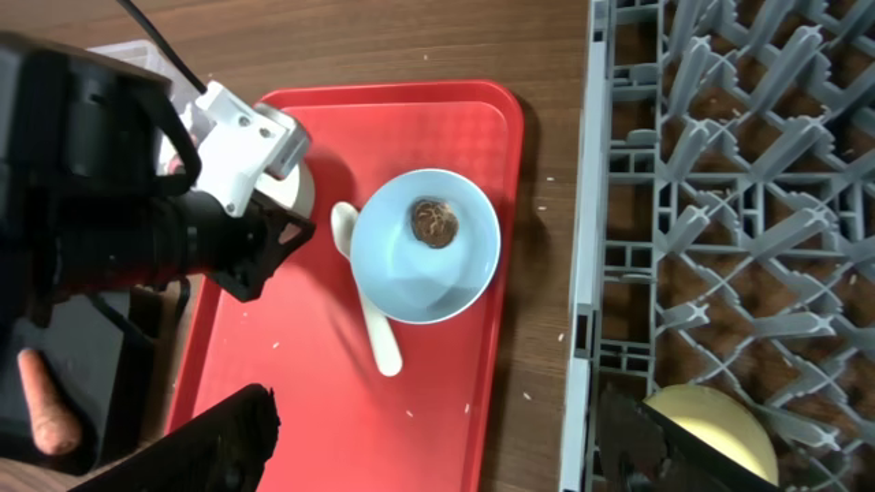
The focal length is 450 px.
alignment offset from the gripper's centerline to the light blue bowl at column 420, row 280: 1.2 cm to the left and 11.1 cm down.
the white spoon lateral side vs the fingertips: Left.
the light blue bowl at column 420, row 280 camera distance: 37.3 cm.
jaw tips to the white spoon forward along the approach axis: 30.6 cm.
